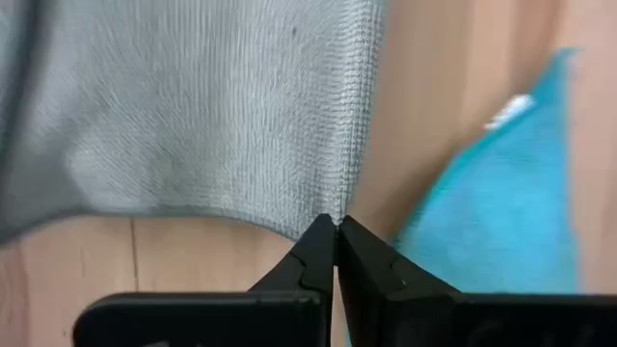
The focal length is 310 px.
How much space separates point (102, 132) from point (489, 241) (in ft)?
0.591

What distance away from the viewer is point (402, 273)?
6.5cm

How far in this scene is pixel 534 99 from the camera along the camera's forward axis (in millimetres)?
158

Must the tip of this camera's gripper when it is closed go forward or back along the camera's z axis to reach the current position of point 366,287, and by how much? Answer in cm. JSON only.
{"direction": "back", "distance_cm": 4.2}

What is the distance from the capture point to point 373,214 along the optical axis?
15.2 cm

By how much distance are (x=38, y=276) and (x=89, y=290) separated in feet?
0.062

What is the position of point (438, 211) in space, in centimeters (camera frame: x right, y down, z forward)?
(6.2, 1.7, 15.2)

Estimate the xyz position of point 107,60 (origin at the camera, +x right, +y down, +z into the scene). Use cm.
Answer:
(-7.5, -4.3, 11.3)

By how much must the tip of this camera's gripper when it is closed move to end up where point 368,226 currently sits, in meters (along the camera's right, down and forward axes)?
(0.018, 0.006, 0.043)

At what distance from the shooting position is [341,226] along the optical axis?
0.302 ft

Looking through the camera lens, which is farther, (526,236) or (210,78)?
(526,236)

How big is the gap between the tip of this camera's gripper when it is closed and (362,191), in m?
0.044

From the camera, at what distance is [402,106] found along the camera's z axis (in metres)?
0.149

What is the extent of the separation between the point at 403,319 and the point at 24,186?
0.140 m

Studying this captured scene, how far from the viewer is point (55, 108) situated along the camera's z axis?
0.113 metres

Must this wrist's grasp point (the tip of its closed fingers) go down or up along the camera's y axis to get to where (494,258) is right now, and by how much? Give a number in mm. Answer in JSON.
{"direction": "down", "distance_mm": 23}

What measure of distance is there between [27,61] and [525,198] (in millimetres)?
224

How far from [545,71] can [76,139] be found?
22.2 centimetres

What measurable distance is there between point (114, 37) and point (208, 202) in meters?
0.070

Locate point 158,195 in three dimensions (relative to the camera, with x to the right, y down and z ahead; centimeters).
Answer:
(-6.0, 0.7, 12.2)

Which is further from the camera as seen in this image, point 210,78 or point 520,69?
point 520,69

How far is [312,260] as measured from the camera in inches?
2.74

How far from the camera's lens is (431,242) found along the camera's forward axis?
0.497 ft

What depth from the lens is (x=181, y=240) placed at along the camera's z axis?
0.133m

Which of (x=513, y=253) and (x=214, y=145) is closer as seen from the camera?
(x=214, y=145)
